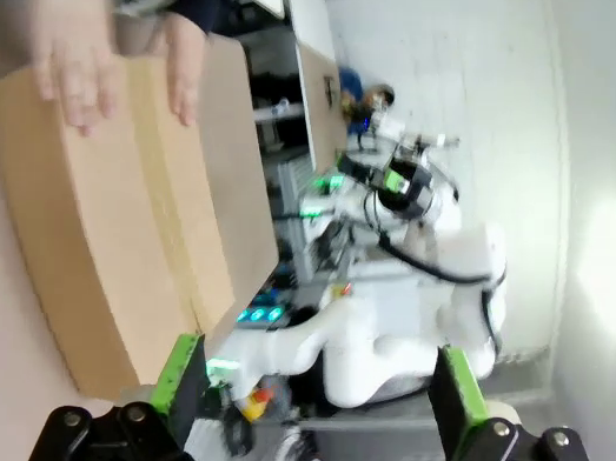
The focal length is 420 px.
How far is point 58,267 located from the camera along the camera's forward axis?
0.35 m

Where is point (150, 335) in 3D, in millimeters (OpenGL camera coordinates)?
(-163, -108, -409)

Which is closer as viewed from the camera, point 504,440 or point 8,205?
point 504,440

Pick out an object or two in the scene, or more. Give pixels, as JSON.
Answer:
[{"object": "box", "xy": [126, 215]}]

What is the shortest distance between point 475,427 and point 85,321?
37.1 centimetres

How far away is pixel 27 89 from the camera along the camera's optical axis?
30.2 cm

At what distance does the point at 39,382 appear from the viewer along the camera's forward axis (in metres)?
0.33

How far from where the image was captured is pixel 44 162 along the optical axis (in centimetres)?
32.1

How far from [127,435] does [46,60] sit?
32.8 cm

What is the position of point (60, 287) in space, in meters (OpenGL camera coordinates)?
(-0.233, -0.051, -0.352)

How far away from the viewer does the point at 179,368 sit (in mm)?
112

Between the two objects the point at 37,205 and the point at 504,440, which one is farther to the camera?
the point at 37,205

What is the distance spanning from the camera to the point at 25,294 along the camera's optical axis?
13.41 inches

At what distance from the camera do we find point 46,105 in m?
0.31

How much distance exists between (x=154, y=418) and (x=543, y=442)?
0.09m

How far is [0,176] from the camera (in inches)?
12.77

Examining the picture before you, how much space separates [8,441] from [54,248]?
7.20 inches
